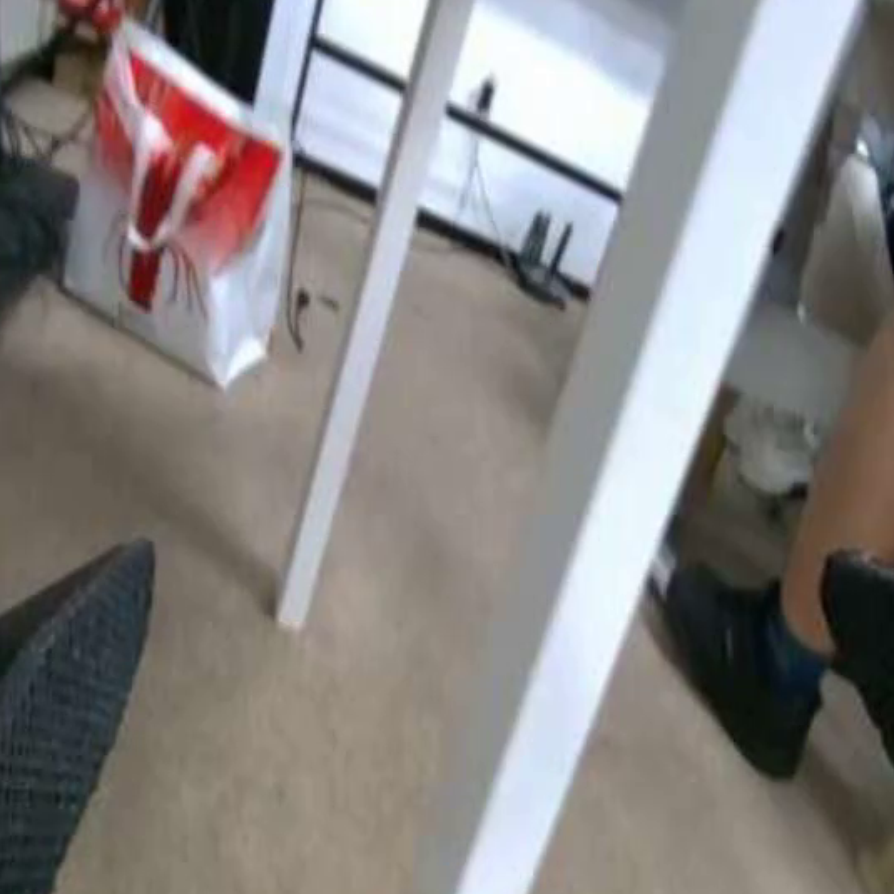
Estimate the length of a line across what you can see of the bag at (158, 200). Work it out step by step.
True size ≈ 30.5 cm
Edge pixels: (82, 185), (287, 227)
Apparent size = sqrt((287 - 82)^2 + (227 - 185)^2) = 209 px
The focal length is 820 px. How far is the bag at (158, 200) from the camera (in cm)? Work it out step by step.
Depth = focal length * true size / apparent size = 820 * 30.5 / 209 = 119.7 cm
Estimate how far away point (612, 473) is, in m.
0.254
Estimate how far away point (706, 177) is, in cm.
23.0
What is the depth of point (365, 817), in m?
0.709
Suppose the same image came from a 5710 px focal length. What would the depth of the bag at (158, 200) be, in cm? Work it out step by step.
Depth = focal length * true size / apparent size = 5710 * 30.5 / 209 = 833.3 cm
